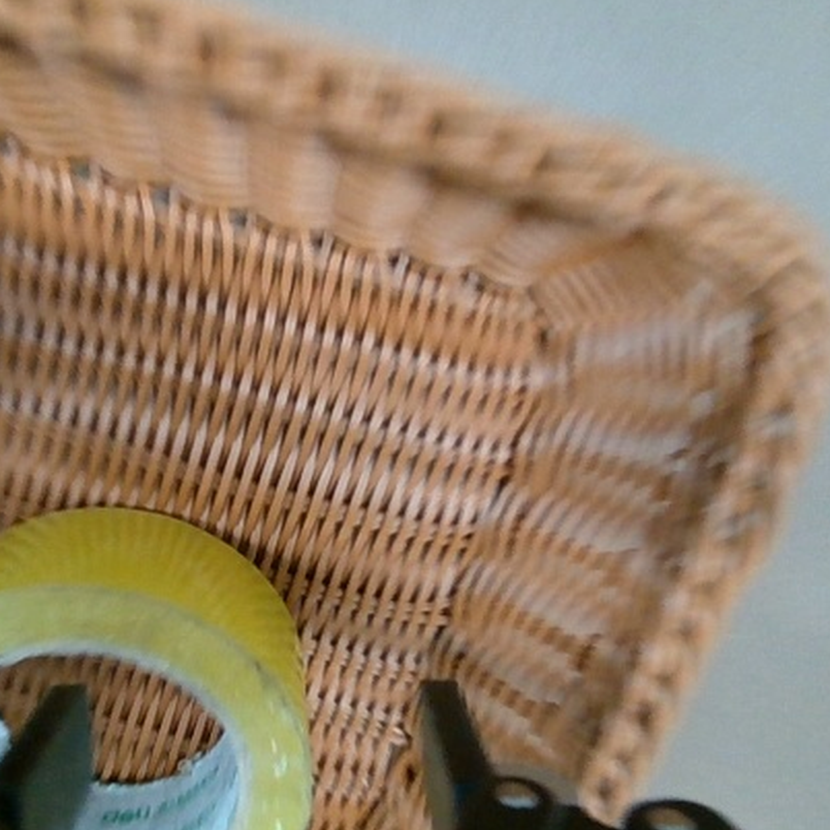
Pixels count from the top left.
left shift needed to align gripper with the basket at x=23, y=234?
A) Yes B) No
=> A
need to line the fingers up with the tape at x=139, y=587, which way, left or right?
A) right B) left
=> B
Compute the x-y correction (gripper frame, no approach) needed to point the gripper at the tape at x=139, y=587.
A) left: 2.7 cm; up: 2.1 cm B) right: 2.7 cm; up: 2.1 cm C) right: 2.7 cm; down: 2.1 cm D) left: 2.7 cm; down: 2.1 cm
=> A
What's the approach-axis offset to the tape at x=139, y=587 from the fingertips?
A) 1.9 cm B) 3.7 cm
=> A
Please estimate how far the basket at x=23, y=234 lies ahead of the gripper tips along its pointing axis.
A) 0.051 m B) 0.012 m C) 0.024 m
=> A
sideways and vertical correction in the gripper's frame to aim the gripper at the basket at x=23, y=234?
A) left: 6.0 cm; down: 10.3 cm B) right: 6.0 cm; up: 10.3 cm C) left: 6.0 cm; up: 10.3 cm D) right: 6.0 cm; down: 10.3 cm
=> C
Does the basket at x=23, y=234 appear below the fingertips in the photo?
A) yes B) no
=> B
